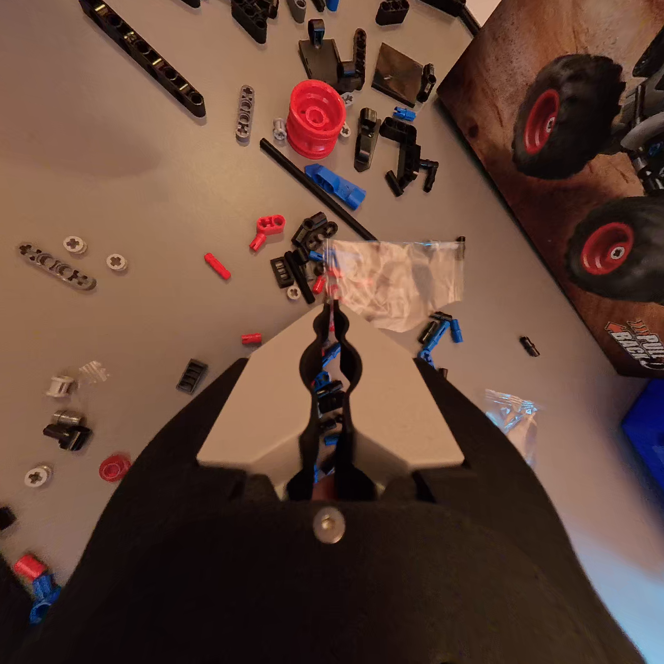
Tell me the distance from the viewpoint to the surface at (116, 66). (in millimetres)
I'd say 141 mm.
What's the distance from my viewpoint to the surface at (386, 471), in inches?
That's 2.7 in.
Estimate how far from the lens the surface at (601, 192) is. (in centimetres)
About 15.8 cm.
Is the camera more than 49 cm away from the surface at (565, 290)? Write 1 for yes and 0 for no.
0
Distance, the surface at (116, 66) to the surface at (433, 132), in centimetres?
About 18.8 cm apart.
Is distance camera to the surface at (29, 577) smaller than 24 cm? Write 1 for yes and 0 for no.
1
